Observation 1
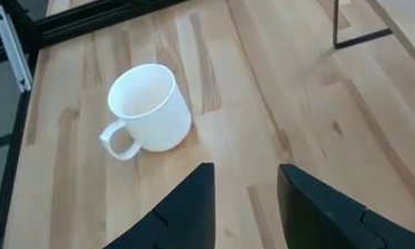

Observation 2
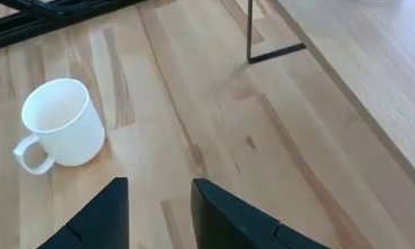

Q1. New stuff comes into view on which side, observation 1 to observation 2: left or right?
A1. right

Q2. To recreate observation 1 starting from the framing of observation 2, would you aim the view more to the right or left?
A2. left

